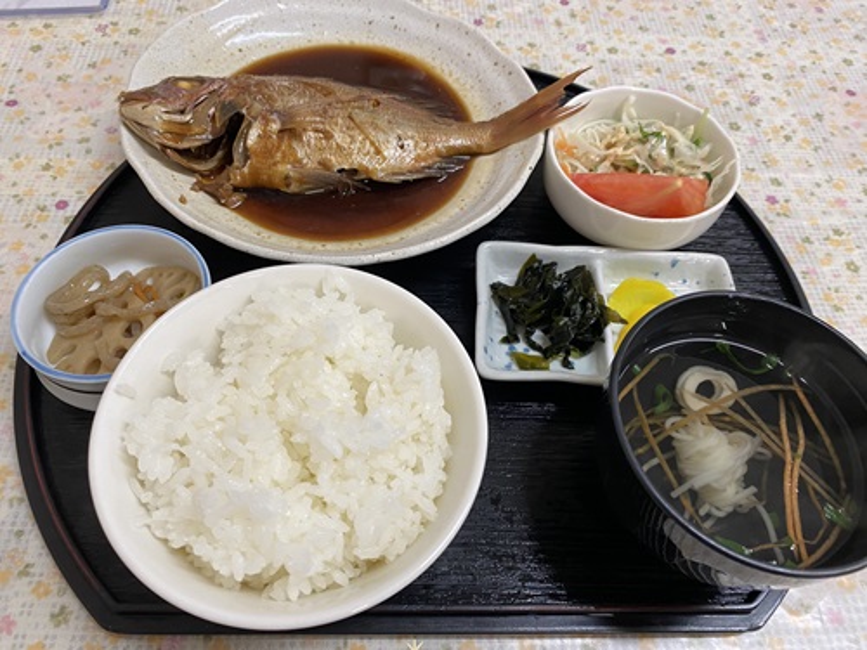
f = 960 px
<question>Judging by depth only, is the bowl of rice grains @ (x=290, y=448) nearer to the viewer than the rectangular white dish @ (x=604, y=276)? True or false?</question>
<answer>true</answer>
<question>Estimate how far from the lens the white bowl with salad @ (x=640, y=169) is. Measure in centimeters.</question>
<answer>46.3 centimetres</answer>
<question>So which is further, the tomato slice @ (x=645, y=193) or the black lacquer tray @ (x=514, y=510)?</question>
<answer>the tomato slice</answer>
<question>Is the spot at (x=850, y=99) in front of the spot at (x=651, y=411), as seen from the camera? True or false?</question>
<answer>false</answer>
